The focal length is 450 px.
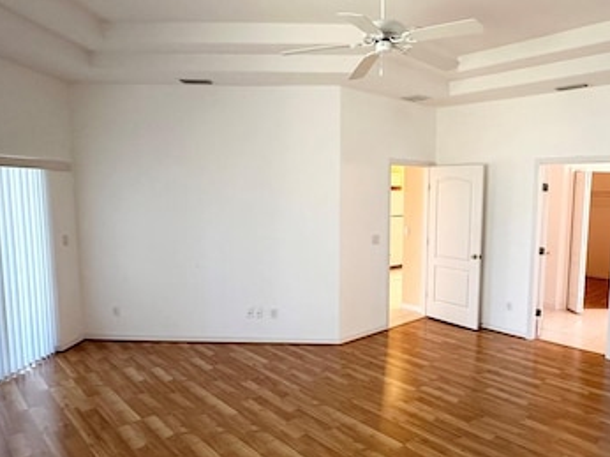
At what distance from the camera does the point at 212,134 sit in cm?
512

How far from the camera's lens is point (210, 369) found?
177 inches

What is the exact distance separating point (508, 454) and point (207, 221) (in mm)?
3750

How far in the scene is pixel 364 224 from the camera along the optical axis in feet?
17.2

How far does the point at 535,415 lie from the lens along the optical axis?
3.26 meters

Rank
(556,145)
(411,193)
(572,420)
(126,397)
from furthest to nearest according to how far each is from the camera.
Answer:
1. (411,193)
2. (556,145)
3. (126,397)
4. (572,420)

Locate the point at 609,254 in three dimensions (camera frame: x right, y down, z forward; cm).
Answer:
(655, 58, 882)

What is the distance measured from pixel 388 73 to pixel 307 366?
10.0 feet

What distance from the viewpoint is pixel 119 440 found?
10.8ft

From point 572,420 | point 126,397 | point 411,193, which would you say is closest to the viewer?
point 572,420

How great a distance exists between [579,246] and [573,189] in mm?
857

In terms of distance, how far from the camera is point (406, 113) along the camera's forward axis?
18.3 feet

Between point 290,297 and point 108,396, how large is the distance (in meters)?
1.95

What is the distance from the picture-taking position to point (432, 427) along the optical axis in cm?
318

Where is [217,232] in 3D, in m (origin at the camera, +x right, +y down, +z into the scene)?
(-0.91, 0.05, 5.20)

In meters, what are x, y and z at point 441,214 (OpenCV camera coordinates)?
(1.87, -0.18, 5.86)

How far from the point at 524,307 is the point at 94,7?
17.1ft

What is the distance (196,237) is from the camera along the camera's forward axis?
524 centimetres

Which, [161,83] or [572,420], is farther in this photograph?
[161,83]

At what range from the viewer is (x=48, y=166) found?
194 inches

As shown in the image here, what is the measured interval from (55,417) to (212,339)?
1848mm

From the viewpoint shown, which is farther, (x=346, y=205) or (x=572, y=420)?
(x=346, y=205)
